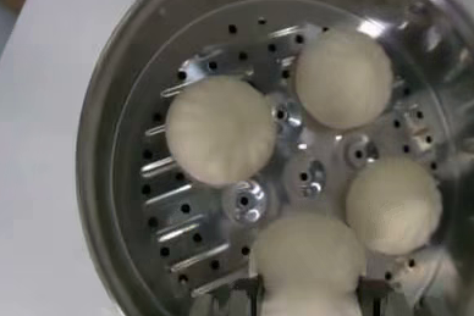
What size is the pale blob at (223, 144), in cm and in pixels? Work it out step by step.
Physical size ≈ 7.1 cm
Edge pixels: (206, 78), (234, 182)
Size in the image = √((234 − 206)² + (182 − 78)²) = 108 px
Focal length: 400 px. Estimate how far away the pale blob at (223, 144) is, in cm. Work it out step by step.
Depth = focal length × physical size ÷ size in the image = 400 × 7.1 ÷ 108 = 26.3 cm
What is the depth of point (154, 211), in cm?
28.9
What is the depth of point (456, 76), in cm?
30.0
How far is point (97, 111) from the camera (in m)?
0.231
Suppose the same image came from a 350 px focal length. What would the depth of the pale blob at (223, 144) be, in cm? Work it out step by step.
Depth = focal length × physical size ÷ size in the image = 350 × 7.1 ÷ 108 = 23.0 cm
